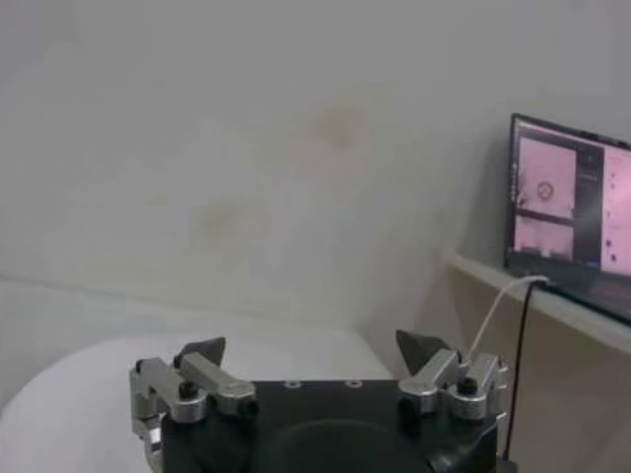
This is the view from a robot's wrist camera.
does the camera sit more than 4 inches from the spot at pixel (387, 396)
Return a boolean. True
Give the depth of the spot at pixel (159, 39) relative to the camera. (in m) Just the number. 0.596
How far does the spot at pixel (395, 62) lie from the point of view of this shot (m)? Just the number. 0.684
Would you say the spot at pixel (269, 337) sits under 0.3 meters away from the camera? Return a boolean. False
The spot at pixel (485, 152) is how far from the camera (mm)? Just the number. 754
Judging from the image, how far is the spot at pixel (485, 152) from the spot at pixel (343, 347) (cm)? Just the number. 41.9
